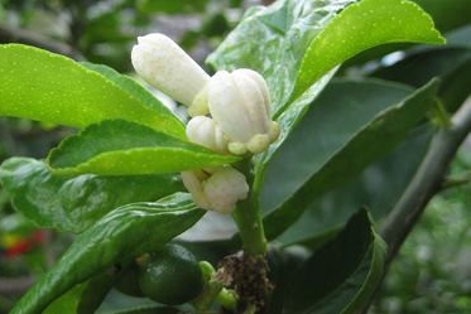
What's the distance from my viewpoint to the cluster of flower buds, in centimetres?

Approx. 24 cm

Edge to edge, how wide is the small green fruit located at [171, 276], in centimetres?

Approx. 1 cm

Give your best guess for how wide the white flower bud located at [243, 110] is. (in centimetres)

Approx. 1 cm

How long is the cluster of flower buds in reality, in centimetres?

Approx. 3 cm

